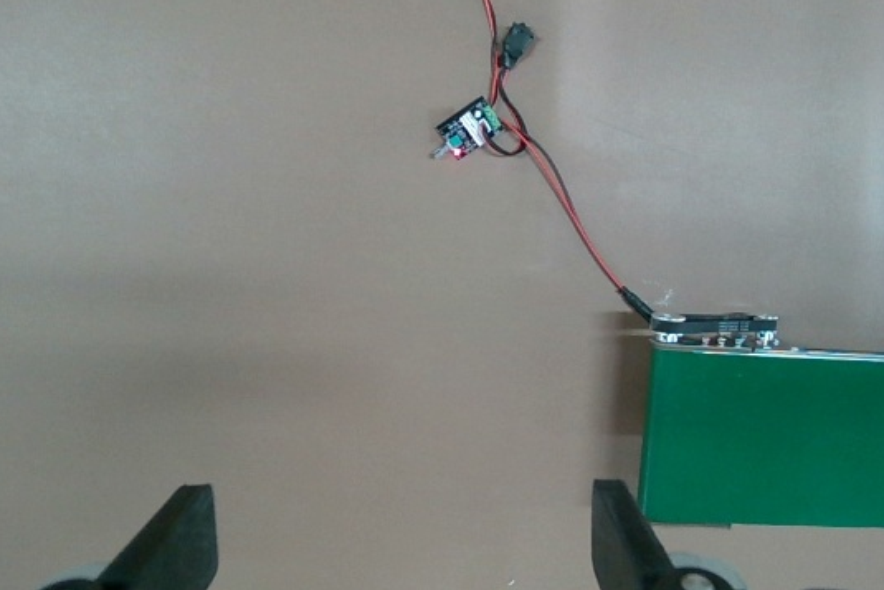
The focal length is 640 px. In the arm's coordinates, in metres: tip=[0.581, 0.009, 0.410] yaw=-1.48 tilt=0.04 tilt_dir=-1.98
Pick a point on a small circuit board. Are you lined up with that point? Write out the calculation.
Small circuit board: at (466, 131)
Where the gripper would land: (419, 274)
Error right in the picture ≈ 0.046 m
Error up in the picture ≈ 0.125 m
Picture right, in the arm's axes = (cos(yaw), sin(yaw)) = (cos(-1.48), sin(-1.48)) = (0.091, -0.996)
Picture up, in the arm's axes = (-sin(yaw), cos(yaw)) = (0.996, 0.091)
Move = error right * picture right + error up * picture up = 0.046 * (0.091, -0.996) + 0.125 * (0.996, 0.091) = (0.129, -0.034) m
Goal = tip + move = (0.581, 0.009) + (0.129, -0.034) = (0.710, -0.025) m
Distance to move = sqrt(0.129^2 + (-0.034)^2) = 0.133 m
Lined up (within 0.02 m)? 0.133 >= 0.02, so no
